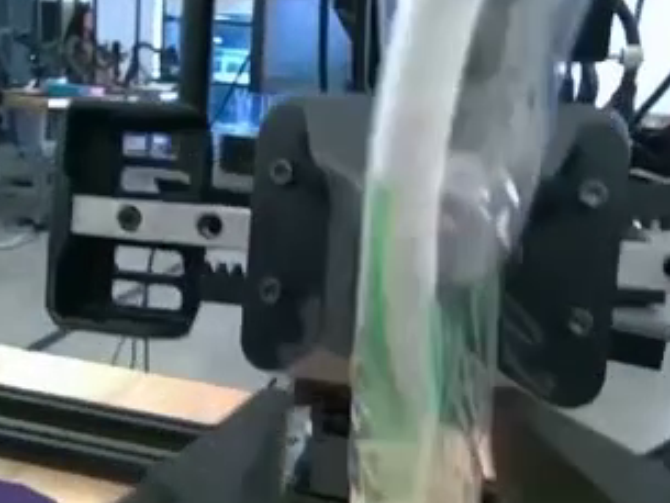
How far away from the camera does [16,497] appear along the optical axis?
18.03 inches

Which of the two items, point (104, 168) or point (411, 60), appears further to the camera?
point (104, 168)

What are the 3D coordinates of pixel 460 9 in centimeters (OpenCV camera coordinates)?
(1.7, -3.3, 10.0)

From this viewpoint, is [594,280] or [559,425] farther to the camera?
[594,280]

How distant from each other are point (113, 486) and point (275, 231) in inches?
15.87

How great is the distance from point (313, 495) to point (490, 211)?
1.327 ft

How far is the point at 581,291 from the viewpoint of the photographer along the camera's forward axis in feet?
0.457

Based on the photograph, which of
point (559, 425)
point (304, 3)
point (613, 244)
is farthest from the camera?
point (304, 3)

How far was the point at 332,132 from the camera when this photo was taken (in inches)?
5.84

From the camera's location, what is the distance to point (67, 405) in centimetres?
56.0

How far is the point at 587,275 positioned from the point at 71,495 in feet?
1.417

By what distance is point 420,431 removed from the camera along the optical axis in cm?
10.6

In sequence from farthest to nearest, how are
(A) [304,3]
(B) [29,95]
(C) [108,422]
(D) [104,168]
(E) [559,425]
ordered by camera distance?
(B) [29,95] > (A) [304,3] > (C) [108,422] > (D) [104,168] > (E) [559,425]

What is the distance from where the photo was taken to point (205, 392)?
635 millimetres

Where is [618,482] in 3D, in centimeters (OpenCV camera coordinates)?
(2.9, 2.4, 7.3)

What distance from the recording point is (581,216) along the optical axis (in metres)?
0.140

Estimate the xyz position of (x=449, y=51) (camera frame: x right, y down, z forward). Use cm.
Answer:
(1.6, -2.7, 10.0)

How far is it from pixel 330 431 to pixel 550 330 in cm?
36.6

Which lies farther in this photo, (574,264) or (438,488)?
(574,264)

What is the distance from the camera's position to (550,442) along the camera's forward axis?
0.276 ft

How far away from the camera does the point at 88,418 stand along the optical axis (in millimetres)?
546

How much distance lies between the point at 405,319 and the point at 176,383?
57.9 centimetres

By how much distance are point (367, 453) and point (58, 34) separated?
18.041ft
